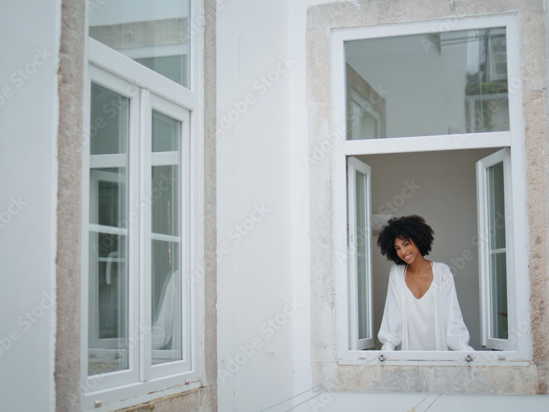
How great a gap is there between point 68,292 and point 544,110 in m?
2.78

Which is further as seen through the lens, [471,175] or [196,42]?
[471,175]

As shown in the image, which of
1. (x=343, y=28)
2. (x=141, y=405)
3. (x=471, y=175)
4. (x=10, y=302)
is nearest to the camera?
(x=10, y=302)

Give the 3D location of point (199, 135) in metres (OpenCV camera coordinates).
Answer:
(-0.37, -0.35, 3.57)

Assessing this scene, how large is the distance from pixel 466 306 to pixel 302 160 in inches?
105

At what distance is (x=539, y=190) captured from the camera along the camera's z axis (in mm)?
3895

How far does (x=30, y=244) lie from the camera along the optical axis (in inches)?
87.7

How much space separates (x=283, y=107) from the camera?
4227 mm

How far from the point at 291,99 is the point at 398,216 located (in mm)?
2507

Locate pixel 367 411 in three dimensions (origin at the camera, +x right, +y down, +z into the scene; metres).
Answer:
(0.52, 1.15, 4.03)

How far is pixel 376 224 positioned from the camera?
6065 mm

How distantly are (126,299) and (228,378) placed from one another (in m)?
0.94

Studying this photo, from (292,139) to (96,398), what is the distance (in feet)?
6.92

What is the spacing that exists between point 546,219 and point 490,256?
0.47 m

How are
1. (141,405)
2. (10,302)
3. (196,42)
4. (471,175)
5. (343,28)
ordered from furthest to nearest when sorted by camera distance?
(471,175) > (343,28) > (196,42) > (141,405) > (10,302)

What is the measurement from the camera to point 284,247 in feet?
13.6

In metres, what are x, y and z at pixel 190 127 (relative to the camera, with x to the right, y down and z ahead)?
(-0.41, -0.38, 3.54)

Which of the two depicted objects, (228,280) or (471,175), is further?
(471,175)

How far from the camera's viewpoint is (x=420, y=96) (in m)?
4.22

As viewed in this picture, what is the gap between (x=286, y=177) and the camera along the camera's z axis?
13.9ft

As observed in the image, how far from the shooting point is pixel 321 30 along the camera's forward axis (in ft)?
14.1

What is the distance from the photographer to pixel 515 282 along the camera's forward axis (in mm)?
3947
